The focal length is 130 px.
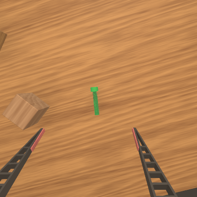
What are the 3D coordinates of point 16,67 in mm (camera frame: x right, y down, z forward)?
(-136, -53, 217)

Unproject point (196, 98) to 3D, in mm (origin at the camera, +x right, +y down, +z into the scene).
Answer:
(162, 0, 198)

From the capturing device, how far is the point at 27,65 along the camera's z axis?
0.216 m

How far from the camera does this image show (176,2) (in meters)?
0.187

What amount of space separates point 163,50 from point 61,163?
0.260 metres

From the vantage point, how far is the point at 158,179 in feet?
0.708

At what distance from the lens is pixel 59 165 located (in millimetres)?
228

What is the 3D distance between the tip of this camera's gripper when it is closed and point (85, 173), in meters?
0.123

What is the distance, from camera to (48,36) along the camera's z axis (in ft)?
0.684

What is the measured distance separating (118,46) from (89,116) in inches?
4.88

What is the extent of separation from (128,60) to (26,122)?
180 mm

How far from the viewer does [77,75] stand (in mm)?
210

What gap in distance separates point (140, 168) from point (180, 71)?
0.179 m

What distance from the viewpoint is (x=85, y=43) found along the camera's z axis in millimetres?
205

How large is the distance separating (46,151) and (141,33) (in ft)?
0.842

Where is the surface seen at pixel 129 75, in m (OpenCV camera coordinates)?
(0.051, -0.038, 0.204)

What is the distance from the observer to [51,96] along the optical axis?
8.56 inches

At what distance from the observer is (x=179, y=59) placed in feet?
0.638

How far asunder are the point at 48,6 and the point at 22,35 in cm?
6.1
